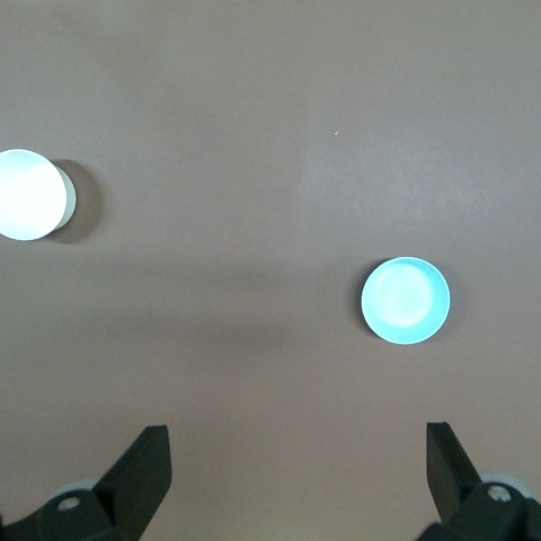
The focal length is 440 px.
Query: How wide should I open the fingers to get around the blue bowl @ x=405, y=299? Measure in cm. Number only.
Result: 12.2
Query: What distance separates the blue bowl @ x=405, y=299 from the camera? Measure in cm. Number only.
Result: 62.5
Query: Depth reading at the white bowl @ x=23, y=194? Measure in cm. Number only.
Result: 59.8
